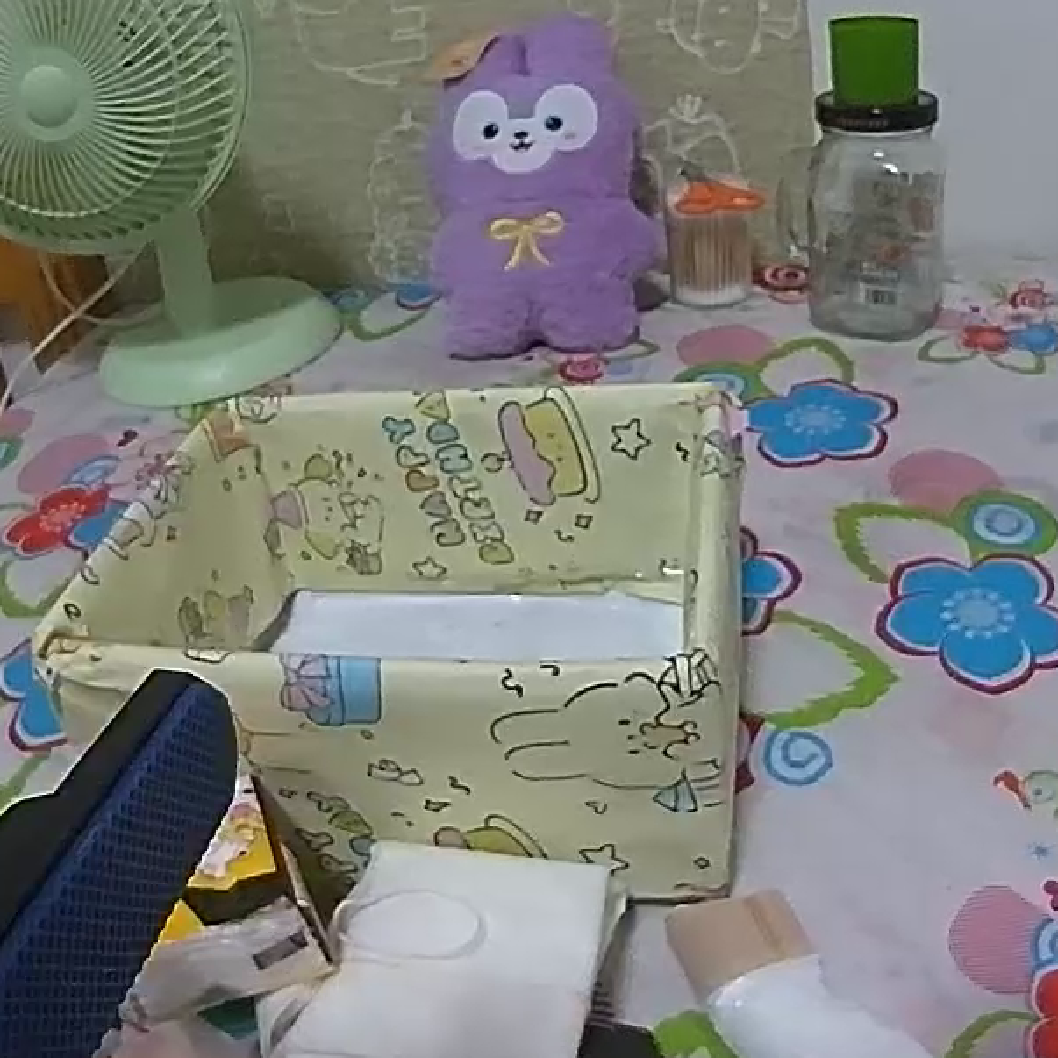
how wide would u say the purple plush @ column 539, row 244 is
Tell me briefly.
Maybe 12.2 cm.

Find the distance between the purple plush @ column 539, row 244 and the yellow cartoon-print box @ column 286, row 506. Tell me briefly.
It's about 26.5 cm.

